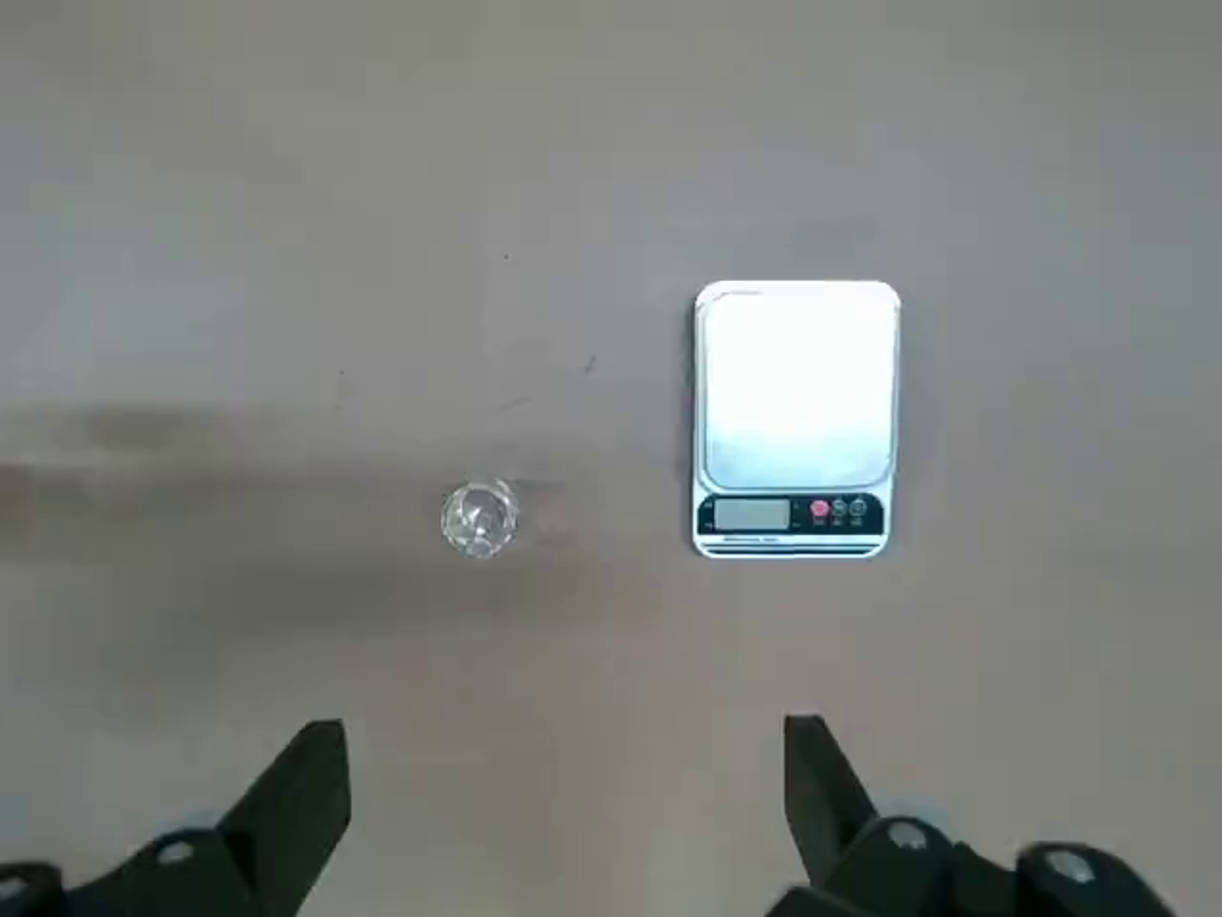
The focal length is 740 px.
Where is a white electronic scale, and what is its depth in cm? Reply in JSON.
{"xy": [799, 394], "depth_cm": 52.5}
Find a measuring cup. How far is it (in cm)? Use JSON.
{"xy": [478, 518], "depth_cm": 56.9}
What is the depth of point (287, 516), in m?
0.571
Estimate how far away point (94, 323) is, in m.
0.553
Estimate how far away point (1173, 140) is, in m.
0.529
